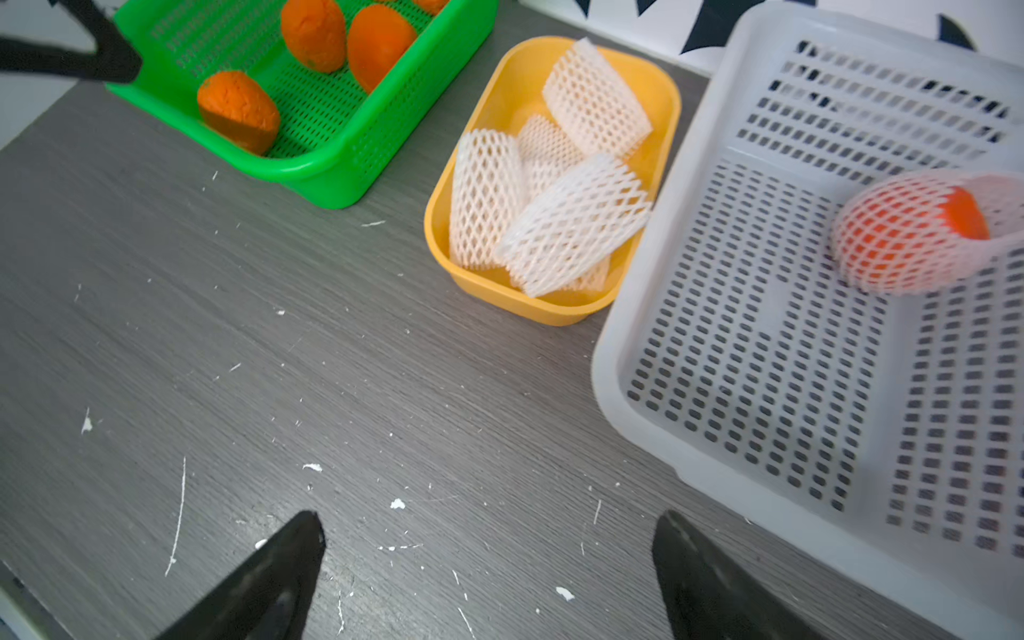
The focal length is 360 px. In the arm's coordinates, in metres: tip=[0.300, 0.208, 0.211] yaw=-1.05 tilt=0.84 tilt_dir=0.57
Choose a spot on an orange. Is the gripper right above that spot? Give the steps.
Orange: pixel (240, 114)
Going straight down, the gripper lands at: (509, 494)
Offset right in the picture ≈ -0.246 m
Offset up in the picture ≈ 0.304 m
Picture right, in the arm's axes = (cos(yaw), sin(yaw)) = (cos(-1.05), sin(-1.05)) = (0.498, -0.867)
Picture up, in the arm's axes = (-sin(yaw), cos(yaw)) = (0.867, 0.498)
Move = offset right * picture right + offset up * picture up = -0.246 * (0.498, -0.867) + 0.304 * (0.867, 0.498) = (0.141, 0.365) m
Target = tip + move = (0.300, 0.208) + (0.141, 0.365) = (0.441, 0.573) m
Distance to move = sqrt(0.141^2 + 0.365^2) = 0.391 m
Lined up (within 0.02 m)? 0.391 >= 0.02, so no
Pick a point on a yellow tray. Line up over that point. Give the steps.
Yellow tray: pixel (510, 101)
Going straight down, the gripper lands at: (509, 494)
Offset right in the picture ≈ 0.005 m
Offset up in the picture ≈ 0.334 m
Picture right, in the arm's axes = (cos(yaw), sin(yaw)) = (cos(-1.05), sin(-1.05)) = (0.498, -0.867)
Picture up, in the arm's axes = (-sin(yaw), cos(yaw)) = (0.867, 0.498)
Move = offset right * picture right + offset up * picture up = 0.005 * (0.498, -0.867) + 0.334 * (0.867, 0.498) = (0.292, 0.162) m
Target = tip + move = (0.300, 0.208) + (0.292, 0.162) = (0.592, 0.370) m
Distance to move = sqrt(0.292^2 + 0.162^2) = 0.334 m
Lined up before moving (within 0.02 m)? 0.334 >= 0.02, so no
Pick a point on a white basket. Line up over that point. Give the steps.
White basket: pixel (826, 403)
Going straight down, the gripper lands at: (509, 494)
Offset right in the picture ≈ 0.252 m
Offset up in the picture ≈ 0.064 m
Picture right, in the arm's axes = (cos(yaw), sin(yaw)) = (cos(-1.05), sin(-1.05)) = (0.498, -0.867)
Picture up, in the arm's axes = (-sin(yaw), cos(yaw)) = (0.867, 0.498)
Move = offset right * picture right + offset up * picture up = 0.252 * (0.498, -0.867) + 0.064 * (0.867, 0.498) = (0.181, -0.187) m
Target = tip + move = (0.300, 0.208) + (0.181, -0.187) = (0.481, 0.021) m
Distance to move = sqrt(0.181^2 + (-0.187)^2) = 0.260 m
Lined up before moving (within 0.02 m)? 0.260 >= 0.02, so no
